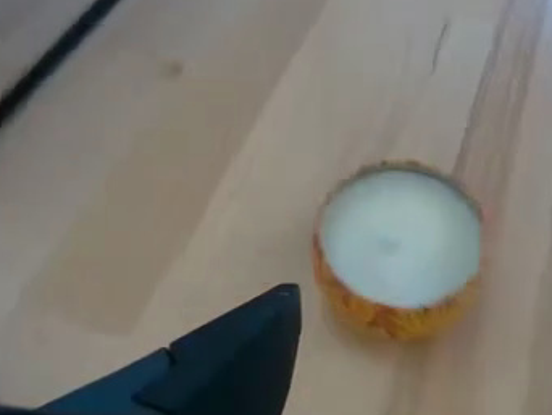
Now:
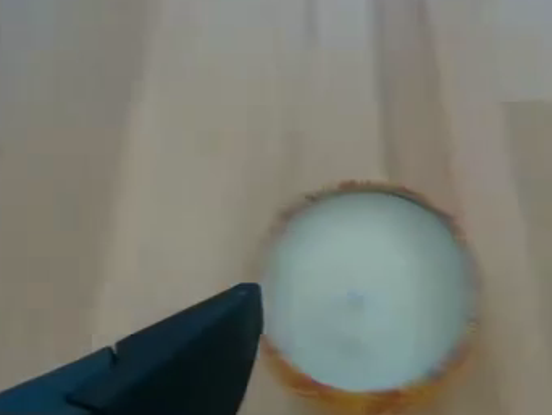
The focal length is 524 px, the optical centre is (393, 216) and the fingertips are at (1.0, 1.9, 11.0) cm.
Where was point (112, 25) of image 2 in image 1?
[290, 10]
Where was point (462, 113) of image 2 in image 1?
[530, 149]
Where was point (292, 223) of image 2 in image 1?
[366, 177]
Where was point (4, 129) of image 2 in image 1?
[195, 60]
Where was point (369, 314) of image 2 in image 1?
[398, 256]
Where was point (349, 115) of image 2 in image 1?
[440, 121]
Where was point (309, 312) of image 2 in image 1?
[355, 239]
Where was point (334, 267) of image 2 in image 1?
[385, 215]
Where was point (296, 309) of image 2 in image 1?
[347, 234]
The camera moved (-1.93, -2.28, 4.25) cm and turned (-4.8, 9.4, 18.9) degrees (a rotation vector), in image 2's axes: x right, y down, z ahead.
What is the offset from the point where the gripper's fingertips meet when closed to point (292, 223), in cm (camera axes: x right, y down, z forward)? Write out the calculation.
Same point in image 1: (366, 177)
Lens distortion: small
With the camera's turn undone = (366, 177) rotated by (4.8, -9.4, -18.9) degrees = (260, 157)
Disparity in y = 157 - 223 = -66 px
Pixels from centre = 157 - 216 = -59 px
Depth = (focal length * move down - pixels from centre * move ahead) / disparity = (524 * (-2.28) - (-59) * 4.25) / (-66) = (-1194.72 - (-250.75)) / (-66) = -943.97 / (-66) = 14.3 cm
Right of the camera = (x - centre x) * depth / focal length = (292 - 393) * 14.3 / 524 = -2.8 cm
Down from the camera = (y - centre y) * depth / focal length = (223 - 216) * 14.3 / 524 = 0.2 cm
From the fingertips = (right, down, depth) - fingertips = (-2.8, 0.2, 14.3) - (1.0, 1.9, 11.0) = (-3.8, -1.7, 3.3) cm
Would the fingertips close on that exact spot? no
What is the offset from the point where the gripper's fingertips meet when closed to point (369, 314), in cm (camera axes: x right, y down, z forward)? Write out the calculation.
Same point in image 1: (398, 256)
Lens distortion: small
With the camera's turn undone = (398, 256) rotated by (4.8, -9.4, -18.9) degrees = (319, 223)
Disparity in y = 223 - 314 = -91 px
Pixels from centre = 223 - 216 = 7 px
Depth = (focal length * move down - pixels from centre * move ahead) / disparity = (524 * (-2.28) - 7 * 4.25) / (-91) = (-1194.72 - 29.75) / (-91) = -1224.47 / (-91) = 13.5 cm
Right of the camera = (x - centre x) * depth / focal length = (369 - 393) * 13.5 / 524 = -0.6 cm
Down from the camera = (y - centre y) * depth / focal length = (314 - 216) * 13.5 / 524 = 2.5 cm
From the fingertips = (right, down, depth) - fingertips = (-0.6, 2.5, 13.5) - (1.0, 1.9, 11.0) = (-1.6, 0.6, 2.5) cm
Would the fingertips close on that exact spot? no
